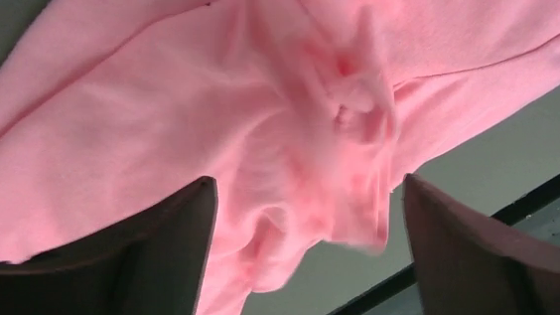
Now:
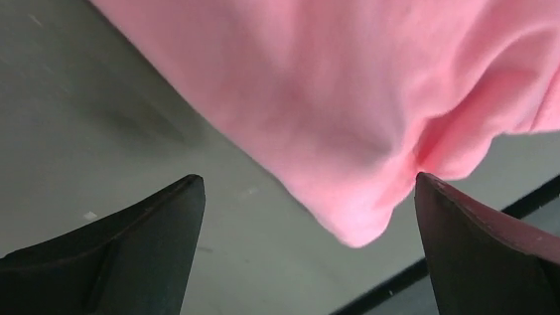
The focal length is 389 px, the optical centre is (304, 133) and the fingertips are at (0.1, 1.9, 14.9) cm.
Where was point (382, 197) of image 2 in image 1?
[217, 304]
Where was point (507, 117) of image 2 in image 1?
[279, 258]
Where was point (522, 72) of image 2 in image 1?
[275, 231]
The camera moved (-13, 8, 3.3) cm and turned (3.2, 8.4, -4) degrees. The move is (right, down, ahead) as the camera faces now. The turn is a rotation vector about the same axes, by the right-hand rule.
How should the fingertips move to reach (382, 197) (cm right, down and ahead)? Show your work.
In image 1: (217, 304)
Lens distortion: small
With the camera's turn undone = (217, 304) rotated by (-3.2, -8.4, 4) degrees = (138, 331)
Disparity in x = 138 - 382 = -244 px
Pixels from centre = 138 - 304 = -166 px
Depth = (focal length * move right - pixels from centre * move ahead) / disparity = (389 * (-13) - (-166) * 3.3) / (-244) = (-5057 - (-547.8)) / (-244) = -4509.2 / (-244) = 18.5 cm
Right of the camera = (x - centre x) * depth / focal length = (382 - 304) * 18.5 / 389 = 3.7 cm
Down from the camera = (y - centre y) * depth / focal length = (197 - 133) * 18.5 / 389 = 3.0 cm
Offset = (right, down, depth) - fingertips = (3.7, 3.0, 18.5) - (0.1, 1.9, 14.9) = (3.6, 1.1, 3.6) cm
If I closed now, would that point be between the fingertips? no
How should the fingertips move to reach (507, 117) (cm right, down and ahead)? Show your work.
In image 1: (279, 258)
Lens distortion: small
With the camera's turn undone = (279, 258) rotated by (-3.2, -8.4, 4) degrees = (210, 281)
Disparity in x = 210 - 507 = -297 px
Pixels from centre = 210 - 304 = -94 px
Depth = (focal length * move right - pixels from centre * move ahead) / disparity = (389 * (-13) - (-94) * 3.3) / (-297) = (-5057 - (-310.2)) / (-297) = -4746.8 / (-297) = 16.0 cm
Right of the camera = (x - centre x) * depth / focal length = (507 - 304) * 16.0 / 389 = 8.3 cm
Down from the camera = (y - centre y) * depth / focal length = (117 - 133) * 16.0 / 389 = -0.7 cm
Offset = (right, down, depth) - fingertips = (8.3, -0.7, 16.0) - (0.1, 1.9, 14.9) = (8.2, -2.6, 1.1) cm
If I closed now, would that point be between the fingertips? no
